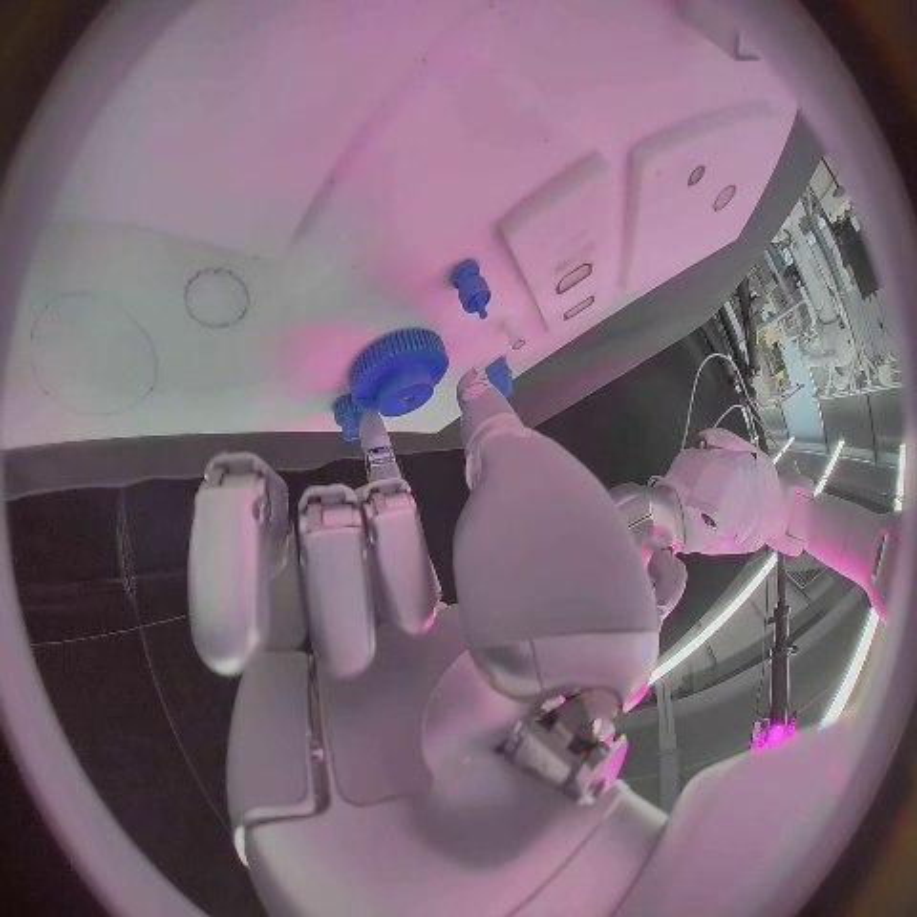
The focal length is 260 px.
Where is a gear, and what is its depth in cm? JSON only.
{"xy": [398, 369], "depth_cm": 13.3}
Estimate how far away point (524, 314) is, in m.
0.160
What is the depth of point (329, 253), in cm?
7.2
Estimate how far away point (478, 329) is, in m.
0.158
